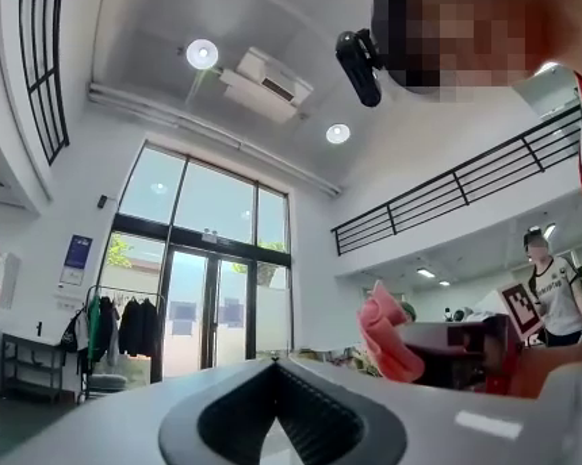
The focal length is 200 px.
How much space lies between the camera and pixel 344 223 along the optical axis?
4.951 meters

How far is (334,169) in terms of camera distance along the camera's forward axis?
573.8 cm

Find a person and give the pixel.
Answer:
(558, 298)

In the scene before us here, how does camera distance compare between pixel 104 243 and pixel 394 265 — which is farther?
pixel 394 265

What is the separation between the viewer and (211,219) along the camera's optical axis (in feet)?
11.809

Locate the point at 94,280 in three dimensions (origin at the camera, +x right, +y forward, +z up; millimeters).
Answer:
(-2432, 1837, -529)

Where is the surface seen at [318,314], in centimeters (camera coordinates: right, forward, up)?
(58.9, 397.5, -167.3)

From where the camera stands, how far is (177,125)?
3.259 m

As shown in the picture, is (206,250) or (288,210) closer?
(206,250)

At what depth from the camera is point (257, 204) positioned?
4425 mm

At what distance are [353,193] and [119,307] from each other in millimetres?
5185

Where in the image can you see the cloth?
(386, 335)

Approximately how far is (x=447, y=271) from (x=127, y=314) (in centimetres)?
689.9

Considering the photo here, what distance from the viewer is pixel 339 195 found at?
17.730ft

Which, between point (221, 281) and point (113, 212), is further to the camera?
point (221, 281)

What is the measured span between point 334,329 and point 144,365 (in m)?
3.642

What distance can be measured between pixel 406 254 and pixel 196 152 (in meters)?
4.466

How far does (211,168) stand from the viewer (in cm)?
402.7

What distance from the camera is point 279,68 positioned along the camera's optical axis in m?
3.116
